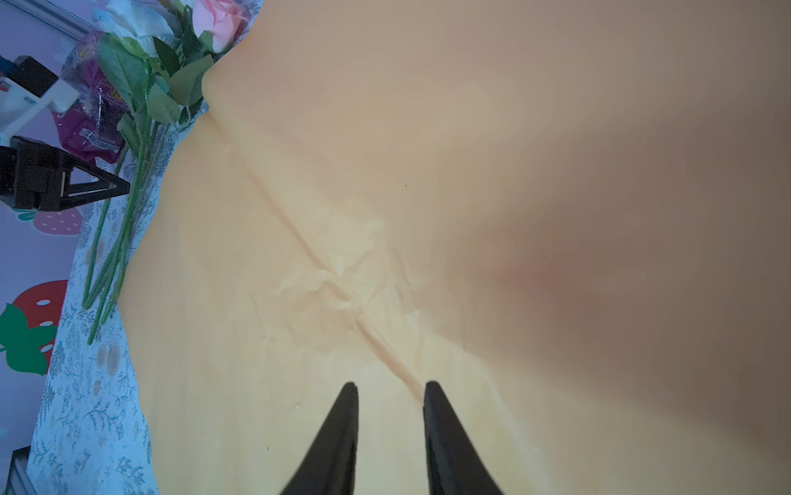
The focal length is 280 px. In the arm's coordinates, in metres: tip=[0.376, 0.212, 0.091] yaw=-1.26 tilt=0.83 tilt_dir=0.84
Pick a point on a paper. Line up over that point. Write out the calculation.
Paper: at (473, 196)
Going straight down, the gripper lands at: (451, 362)
Offset right in the picture ≈ 0.019 m
Offset up in the picture ≈ 0.089 m
Picture right, in the arm's axes = (cos(yaw), sin(yaw)) = (cos(-1.26), sin(-1.26)) = (0.306, -0.952)
Picture up, in the arm's axes = (-sin(yaw), cos(yaw)) = (0.952, 0.306)
Move = offset right × picture right + offset up × picture up = 0.019 × (0.306, -0.952) + 0.089 × (0.952, 0.306) = (0.091, 0.009) m
Target = tip + move = (0.376, 0.212) + (0.091, 0.009) = (0.467, 0.221) m
Length of the move = √(0.091² + 0.009²) = 0.091 m
Lined up already (within 0.02 m)? 0.091 ≥ 0.02, so no
